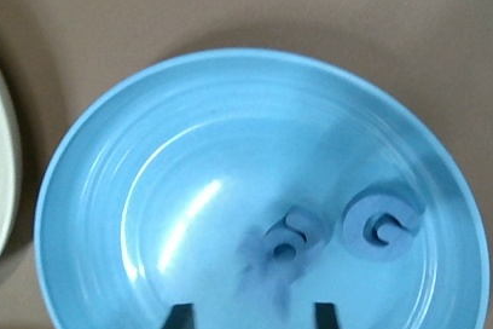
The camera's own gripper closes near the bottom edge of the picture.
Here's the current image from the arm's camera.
Is the blue plate at column 250, row 184 positioned less than 0.15 meters from the arm's fingertips? Answer yes or no. Yes.
